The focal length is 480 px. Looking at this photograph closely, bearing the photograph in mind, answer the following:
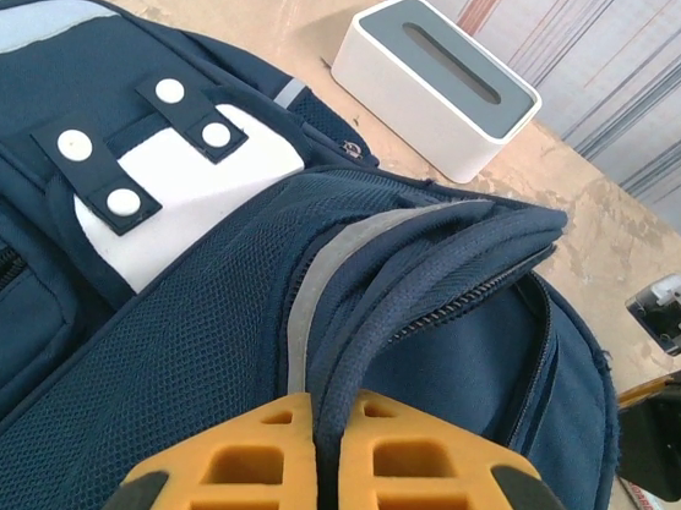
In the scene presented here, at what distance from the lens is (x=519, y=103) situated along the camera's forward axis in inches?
18.01

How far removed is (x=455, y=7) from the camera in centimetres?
61.2

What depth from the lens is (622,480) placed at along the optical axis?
1.146ft

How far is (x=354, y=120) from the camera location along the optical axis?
444mm

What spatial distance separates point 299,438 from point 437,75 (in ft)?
1.360

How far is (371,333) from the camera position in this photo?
79 mm

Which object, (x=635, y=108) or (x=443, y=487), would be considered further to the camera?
(x=635, y=108)

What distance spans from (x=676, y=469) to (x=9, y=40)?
44.3cm

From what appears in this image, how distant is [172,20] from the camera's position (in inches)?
16.66

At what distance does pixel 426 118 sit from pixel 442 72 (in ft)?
0.157

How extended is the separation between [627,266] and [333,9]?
41.7cm

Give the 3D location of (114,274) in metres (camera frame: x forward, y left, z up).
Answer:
(0.203, 0.098, -0.008)

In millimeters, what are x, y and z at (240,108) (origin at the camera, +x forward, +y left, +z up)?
(259, 55, 81)

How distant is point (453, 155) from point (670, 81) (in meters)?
0.303

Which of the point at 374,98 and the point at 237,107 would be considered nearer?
the point at 237,107

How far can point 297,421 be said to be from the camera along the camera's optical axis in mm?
78

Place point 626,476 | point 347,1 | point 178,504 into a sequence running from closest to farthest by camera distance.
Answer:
point 178,504
point 626,476
point 347,1

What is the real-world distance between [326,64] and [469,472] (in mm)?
465

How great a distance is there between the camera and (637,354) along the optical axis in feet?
1.410

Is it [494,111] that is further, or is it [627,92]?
[627,92]

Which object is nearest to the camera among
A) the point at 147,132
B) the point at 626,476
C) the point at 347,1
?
the point at 147,132

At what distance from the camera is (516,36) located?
59.2 cm

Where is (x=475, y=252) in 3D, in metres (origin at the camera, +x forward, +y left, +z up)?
(0.094, -0.026, 0.001)
